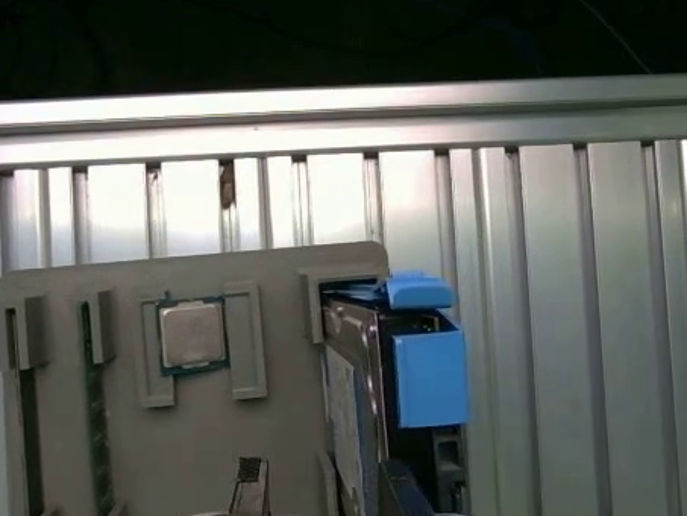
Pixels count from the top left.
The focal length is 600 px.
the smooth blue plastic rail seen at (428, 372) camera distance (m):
0.17
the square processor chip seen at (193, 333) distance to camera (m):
0.30
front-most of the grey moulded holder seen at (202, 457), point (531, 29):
grey moulded holder seen at (202, 457)
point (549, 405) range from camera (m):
0.34
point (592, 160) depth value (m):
0.35
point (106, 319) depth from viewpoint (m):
0.29
